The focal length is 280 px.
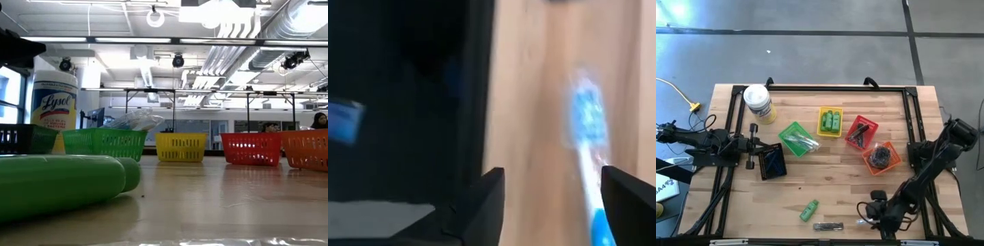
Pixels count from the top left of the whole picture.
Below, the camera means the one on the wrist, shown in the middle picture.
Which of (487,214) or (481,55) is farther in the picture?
(481,55)

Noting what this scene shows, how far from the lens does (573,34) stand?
173mm

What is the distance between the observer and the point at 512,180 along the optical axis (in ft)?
0.586

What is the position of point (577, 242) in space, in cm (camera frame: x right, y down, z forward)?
(4.9, 6.8, 15.3)

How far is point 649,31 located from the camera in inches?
5.93

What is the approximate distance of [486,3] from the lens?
0.682 feet

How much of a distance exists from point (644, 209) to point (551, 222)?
10.1 centimetres

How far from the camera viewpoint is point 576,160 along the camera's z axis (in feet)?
0.524

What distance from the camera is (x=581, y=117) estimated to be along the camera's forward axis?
6.22 inches

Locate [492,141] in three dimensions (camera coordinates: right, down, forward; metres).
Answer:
(0.001, 0.013, 0.190)

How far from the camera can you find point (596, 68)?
0.163 meters

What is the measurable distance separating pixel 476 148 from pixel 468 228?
13.1 cm

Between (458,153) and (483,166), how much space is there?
25mm

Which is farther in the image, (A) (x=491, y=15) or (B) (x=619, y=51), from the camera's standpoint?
(A) (x=491, y=15)

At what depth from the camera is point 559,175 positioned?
0.164 m

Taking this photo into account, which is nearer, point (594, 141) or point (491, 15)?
point (594, 141)

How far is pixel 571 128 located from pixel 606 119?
0.021 meters
